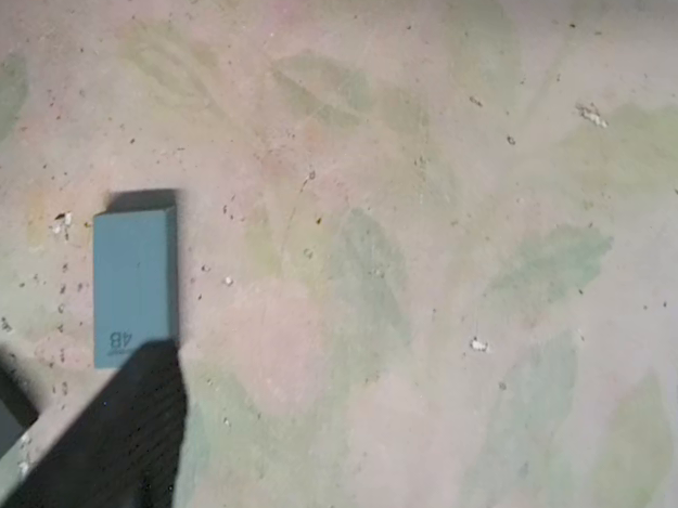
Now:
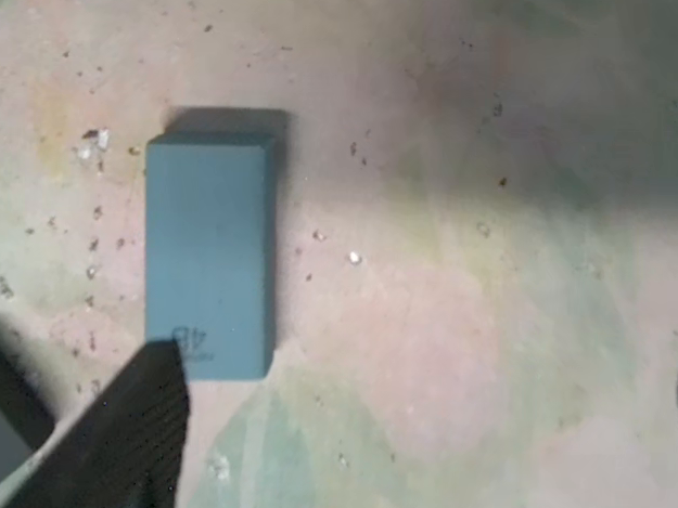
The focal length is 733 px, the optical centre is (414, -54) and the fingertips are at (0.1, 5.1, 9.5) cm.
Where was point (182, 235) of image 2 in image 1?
[116, 274]
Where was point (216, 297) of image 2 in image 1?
[138, 313]
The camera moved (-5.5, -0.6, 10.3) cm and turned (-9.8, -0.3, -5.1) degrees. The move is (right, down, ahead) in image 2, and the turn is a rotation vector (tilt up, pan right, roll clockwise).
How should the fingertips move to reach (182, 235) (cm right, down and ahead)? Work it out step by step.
Match in image 1: (116, 274)
Lens distortion: small, but non-square pixels can throw off triangulation
Depth ≈ 14.6 cm
Right of the camera ≈ -4.6 cm
Down from the camera ≈ 5.4 cm
Offset = (right, down, depth) - fingertips = (-4.6, 5.4, 14.6) - (0.1, 5.1, 9.5) = (-4.7, 0.3, 5.1) cm
If I closed now, would that point be between the fingertips? no
